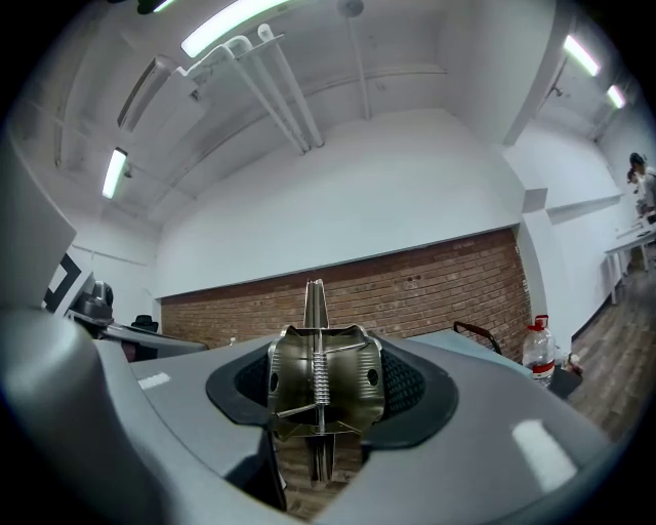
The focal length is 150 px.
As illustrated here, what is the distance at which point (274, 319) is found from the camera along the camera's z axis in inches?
54.09

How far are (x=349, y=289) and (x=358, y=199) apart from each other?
752mm

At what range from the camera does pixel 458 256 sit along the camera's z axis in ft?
3.358

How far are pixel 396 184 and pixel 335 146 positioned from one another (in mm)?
819

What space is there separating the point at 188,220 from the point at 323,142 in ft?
8.363

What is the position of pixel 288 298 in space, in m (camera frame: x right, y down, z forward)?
(-0.377, 0.363, 1.374)

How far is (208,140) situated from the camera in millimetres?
1403

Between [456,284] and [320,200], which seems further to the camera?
[320,200]

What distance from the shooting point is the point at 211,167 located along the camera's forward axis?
1754 millimetres

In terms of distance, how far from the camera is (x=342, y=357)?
94 mm

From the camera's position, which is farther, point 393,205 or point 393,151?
point 393,151

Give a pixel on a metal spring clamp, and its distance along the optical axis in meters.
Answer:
[346, 395], 0.085 meters

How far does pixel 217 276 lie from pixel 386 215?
184.4 cm

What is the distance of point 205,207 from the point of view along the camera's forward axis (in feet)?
6.429

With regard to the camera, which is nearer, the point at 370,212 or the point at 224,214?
the point at 370,212

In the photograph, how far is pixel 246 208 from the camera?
63.59 inches

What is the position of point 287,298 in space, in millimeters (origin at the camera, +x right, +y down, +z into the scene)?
(-388, 364, 1378)

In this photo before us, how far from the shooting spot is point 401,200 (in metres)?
1.119
